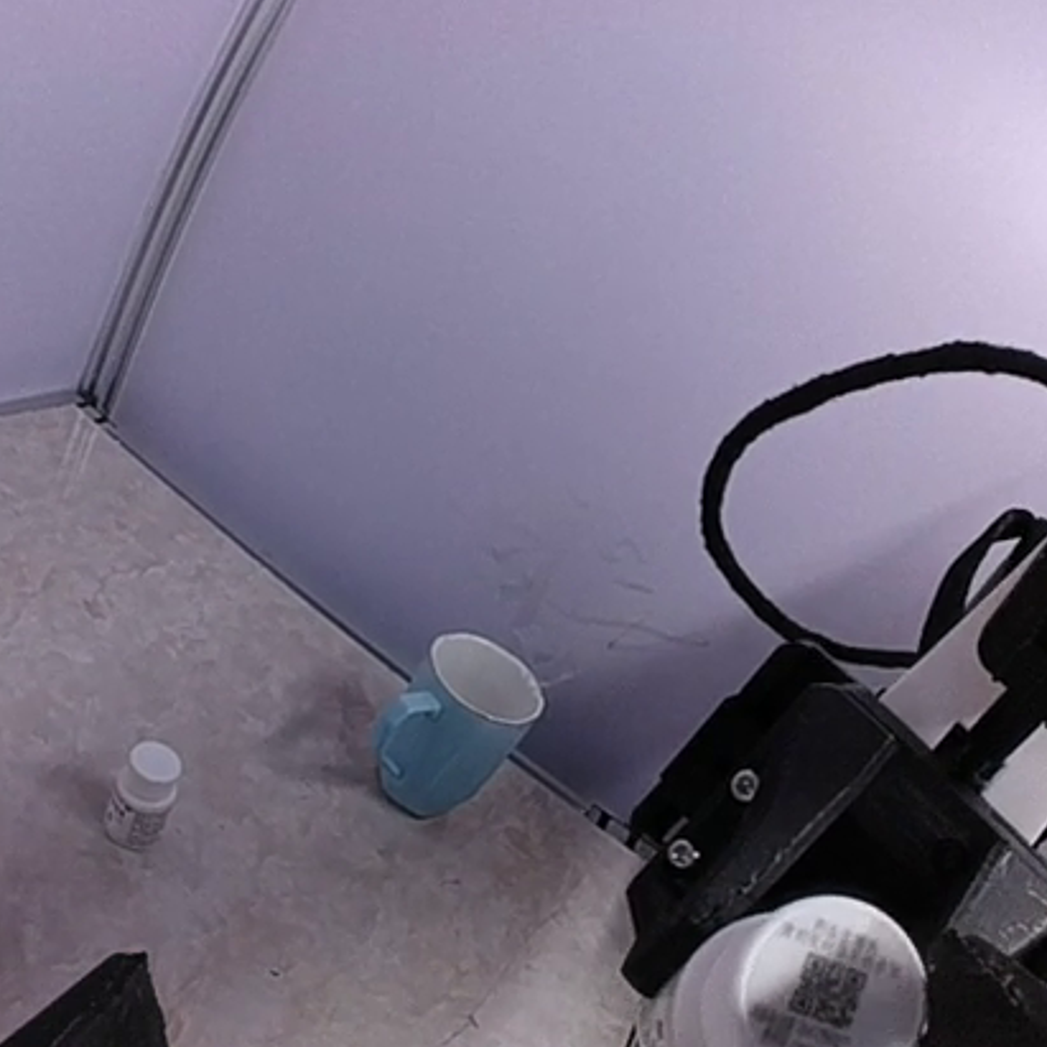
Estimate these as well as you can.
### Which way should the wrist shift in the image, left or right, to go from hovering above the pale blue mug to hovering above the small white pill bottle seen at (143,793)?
left

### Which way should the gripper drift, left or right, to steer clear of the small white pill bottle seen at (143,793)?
right

